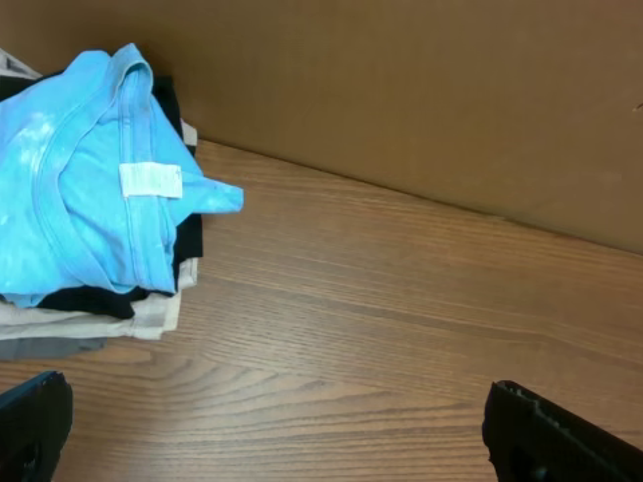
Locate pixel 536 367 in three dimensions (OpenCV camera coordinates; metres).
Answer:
(0.276, 0.164, 0.586)

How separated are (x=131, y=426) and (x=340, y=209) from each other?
1.107 feet

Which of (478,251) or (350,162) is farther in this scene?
(478,251)

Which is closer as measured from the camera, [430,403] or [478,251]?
[430,403]

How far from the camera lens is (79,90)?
1.021ft

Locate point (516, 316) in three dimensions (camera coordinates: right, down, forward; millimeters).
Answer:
(257, 101, 602)

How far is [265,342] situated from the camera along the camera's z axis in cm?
46.9

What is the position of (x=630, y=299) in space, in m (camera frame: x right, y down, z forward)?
(0.457, 0.087, 0.688)

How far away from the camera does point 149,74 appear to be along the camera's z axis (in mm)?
316

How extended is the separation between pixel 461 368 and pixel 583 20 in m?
0.38

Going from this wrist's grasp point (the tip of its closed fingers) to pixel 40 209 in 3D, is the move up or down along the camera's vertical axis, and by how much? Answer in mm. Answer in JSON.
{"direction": "up", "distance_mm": 56}

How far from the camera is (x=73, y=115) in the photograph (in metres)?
0.31

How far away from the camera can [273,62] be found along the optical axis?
38.1 centimetres

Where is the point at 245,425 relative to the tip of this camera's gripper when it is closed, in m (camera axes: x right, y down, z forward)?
(-0.068, 0.153, 0.341)

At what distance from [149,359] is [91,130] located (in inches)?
9.02

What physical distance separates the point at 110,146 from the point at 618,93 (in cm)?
42.1

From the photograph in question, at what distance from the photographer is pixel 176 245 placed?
1.169 feet

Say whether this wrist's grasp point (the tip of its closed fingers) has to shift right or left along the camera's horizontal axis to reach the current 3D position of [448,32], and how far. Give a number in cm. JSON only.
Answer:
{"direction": "right", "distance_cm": 10.5}

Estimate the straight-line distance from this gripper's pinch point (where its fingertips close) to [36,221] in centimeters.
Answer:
27.2

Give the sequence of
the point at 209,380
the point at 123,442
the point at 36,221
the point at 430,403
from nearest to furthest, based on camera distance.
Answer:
the point at 36,221
the point at 123,442
the point at 209,380
the point at 430,403

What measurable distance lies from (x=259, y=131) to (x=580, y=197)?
16.02 inches

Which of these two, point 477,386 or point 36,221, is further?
point 477,386

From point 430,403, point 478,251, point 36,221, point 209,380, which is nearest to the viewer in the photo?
point 36,221

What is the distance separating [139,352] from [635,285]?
2.345 feet

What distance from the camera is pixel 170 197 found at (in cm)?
33.4

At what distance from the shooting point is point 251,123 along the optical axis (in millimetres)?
475

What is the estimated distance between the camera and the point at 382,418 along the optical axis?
49.0 centimetres
